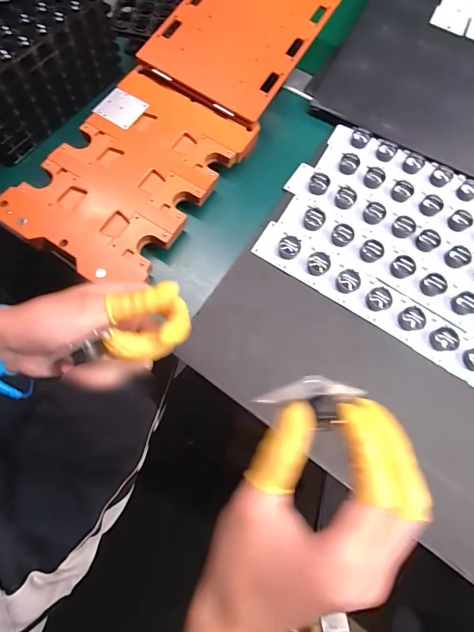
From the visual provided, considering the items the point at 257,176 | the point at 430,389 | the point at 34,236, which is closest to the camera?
the point at 34,236

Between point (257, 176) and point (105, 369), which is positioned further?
point (257, 176)

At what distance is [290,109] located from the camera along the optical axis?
0.43 m

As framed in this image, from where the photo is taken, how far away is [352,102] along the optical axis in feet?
1.49

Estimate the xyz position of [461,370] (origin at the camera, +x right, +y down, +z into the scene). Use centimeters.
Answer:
(21.0, 4.2, 38.0)

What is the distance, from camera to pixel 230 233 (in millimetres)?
392

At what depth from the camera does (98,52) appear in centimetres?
37.1

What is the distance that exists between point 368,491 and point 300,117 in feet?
1.33

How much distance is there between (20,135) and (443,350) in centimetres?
48.9

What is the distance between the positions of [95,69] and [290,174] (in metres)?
0.27

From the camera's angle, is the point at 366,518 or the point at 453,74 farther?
the point at 453,74

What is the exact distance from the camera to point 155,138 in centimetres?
37.0

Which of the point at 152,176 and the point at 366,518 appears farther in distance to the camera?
the point at 152,176

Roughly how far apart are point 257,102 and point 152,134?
125mm

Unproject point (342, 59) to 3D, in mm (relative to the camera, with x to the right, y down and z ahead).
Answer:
(143, -349, 443)

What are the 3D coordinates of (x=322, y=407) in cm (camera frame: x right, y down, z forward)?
(5.0, 4.9, 24.1)

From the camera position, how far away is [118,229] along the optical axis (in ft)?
1.14

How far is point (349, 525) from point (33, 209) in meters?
0.35

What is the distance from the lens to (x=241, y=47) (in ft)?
1.23

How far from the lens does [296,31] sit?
0.38 meters

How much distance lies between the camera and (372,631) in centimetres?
85.5

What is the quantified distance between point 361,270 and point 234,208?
5.92 inches

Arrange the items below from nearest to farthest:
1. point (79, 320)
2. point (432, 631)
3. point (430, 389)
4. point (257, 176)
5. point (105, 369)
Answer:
point (79, 320)
point (105, 369)
point (430, 389)
point (257, 176)
point (432, 631)
